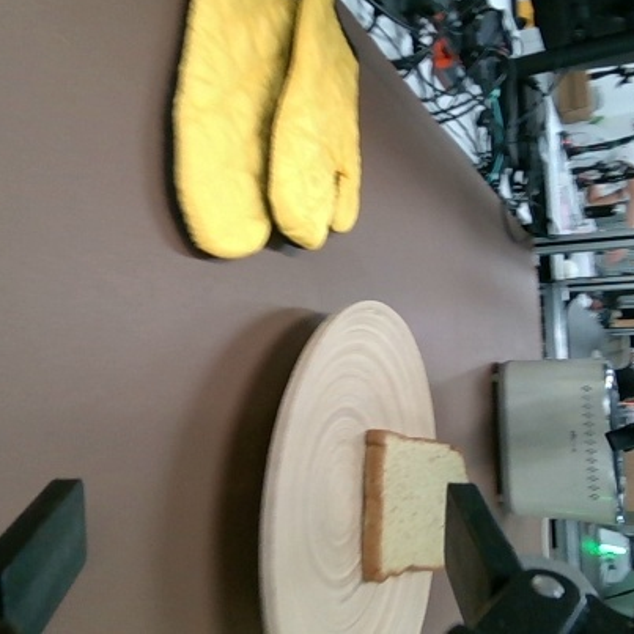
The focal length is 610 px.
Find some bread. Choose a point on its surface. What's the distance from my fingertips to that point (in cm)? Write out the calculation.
Where the fingertips would meet: pixel (268, 493), depth ≈ 16.4 cm
Bread: pixel (408, 469), depth ≈ 50.7 cm
Ahead = object depth - fingertip depth = 50.7 - 16.4 = 34.3 cm
Right of the fingertips ≈ 9.5 cm
Down from the fingertips ≈ 10.9 cm
Straight-line distance = √(ahead² + right² + down²) = √(34.3² + 9.5² + 10.9²) = 37.2 cm
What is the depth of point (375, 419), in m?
0.52
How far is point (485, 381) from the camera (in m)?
0.97
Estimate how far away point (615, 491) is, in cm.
87.5
